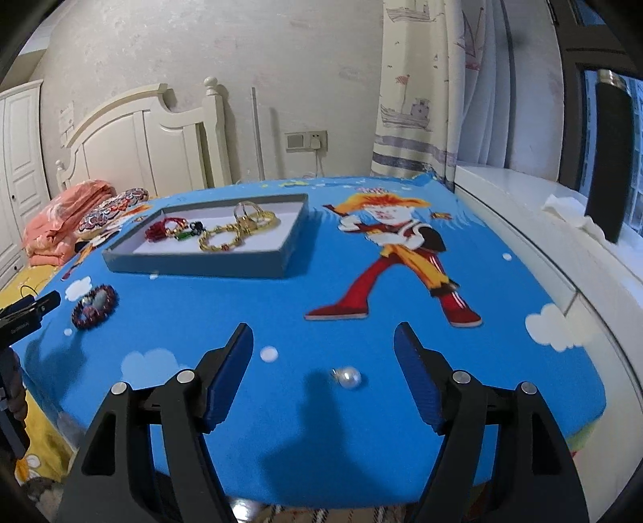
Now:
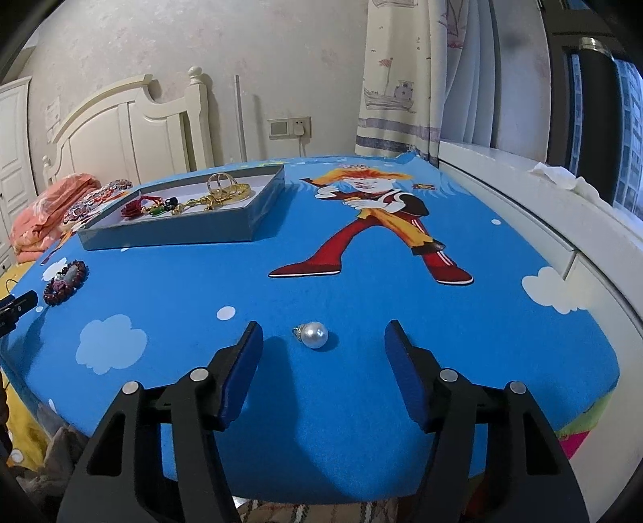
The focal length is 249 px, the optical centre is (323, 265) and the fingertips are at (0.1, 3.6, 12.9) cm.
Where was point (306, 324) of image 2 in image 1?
[342, 368]
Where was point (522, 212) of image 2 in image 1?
[532, 247]
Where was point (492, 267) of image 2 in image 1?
[501, 306]
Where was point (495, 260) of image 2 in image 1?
[503, 299]
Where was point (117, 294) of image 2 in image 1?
[153, 326]
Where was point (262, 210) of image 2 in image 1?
[292, 246]
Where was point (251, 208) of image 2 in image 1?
[283, 249]
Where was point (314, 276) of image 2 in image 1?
[345, 320]
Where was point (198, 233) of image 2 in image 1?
[230, 268]
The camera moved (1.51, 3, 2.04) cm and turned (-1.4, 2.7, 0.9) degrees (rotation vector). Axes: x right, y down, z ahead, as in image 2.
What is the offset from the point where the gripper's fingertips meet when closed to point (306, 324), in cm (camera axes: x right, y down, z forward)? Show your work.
In image 1: (342, 368)
Lens distortion: too large to triangulate
Estimated depth ≈ 12.3 cm
Right of the camera = (x - centre x) · depth / focal length = (306 - 323) · 12.3 / 249 = -0.8 cm
Down from the camera = (y - centre y) · depth / focal length = (324 - 265) · 12.3 / 249 = 2.9 cm
Offset = (right, down, depth) - fingertips = (-0.8, 2.9, 12.3) - (0.1, 3.6, 12.9) = (-0.9, -0.7, -0.6) cm
If I closed now, would that point be between the fingertips? yes
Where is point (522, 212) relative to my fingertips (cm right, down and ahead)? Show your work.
In image 1: (532, 247)
Lens distortion: too large to triangulate
Estimated depth ≈ 20.8 cm
Right of the camera ≈ 22.4 cm
Down from the camera ≈ -6.0 cm
Offset = (right, down, depth) - fingertips = (22.4, -6.0, 20.8) - (0.1, 3.6, 12.9) = (22.3, -9.6, 7.9) cm
If I closed now, would that point be between the fingertips? no
